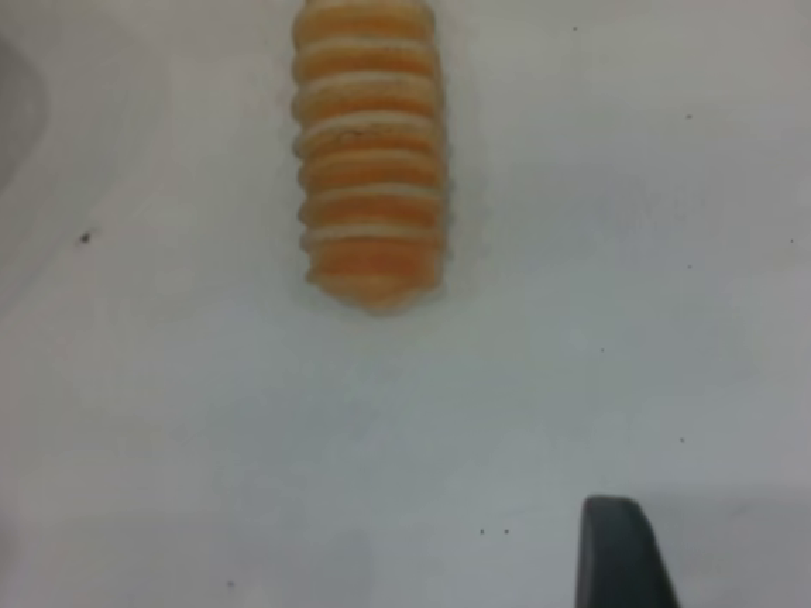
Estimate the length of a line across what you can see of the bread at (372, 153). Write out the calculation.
Physical size ~ 6.0 cm
Edge pixels: (300, 156), (443, 151)
Size in the image = sqrt((443 - 300)**2 + (156 - 151)**2) = 143 px
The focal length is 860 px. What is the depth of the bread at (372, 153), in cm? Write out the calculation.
Distance = focal length * physical size / size in the image = 860 * 6.0 / 143 = 36.1 cm
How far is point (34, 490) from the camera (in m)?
0.379
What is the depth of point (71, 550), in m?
0.370
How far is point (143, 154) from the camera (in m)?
0.408
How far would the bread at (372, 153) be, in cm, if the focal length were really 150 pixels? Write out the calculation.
Distance = focal length * physical size / size in the image = 150 * 6.0 / 143 = 6.3 cm
